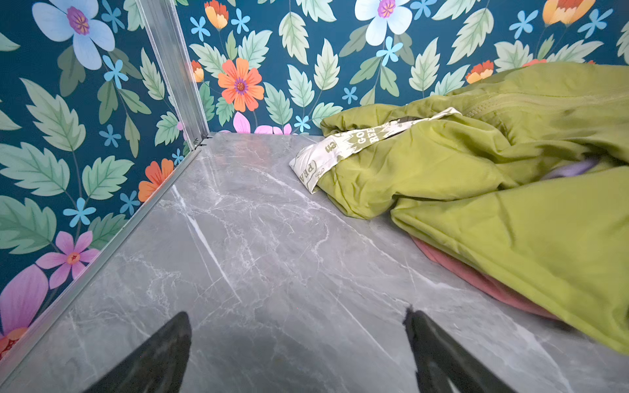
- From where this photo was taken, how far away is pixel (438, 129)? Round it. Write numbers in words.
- nine inches
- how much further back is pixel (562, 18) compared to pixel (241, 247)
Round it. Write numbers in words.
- three inches
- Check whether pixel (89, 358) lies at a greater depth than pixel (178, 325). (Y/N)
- Y
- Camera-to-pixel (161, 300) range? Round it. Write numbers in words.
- eight inches
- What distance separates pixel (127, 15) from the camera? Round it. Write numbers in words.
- thirteen inches
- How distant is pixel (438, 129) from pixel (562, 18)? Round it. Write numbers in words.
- twelve inches
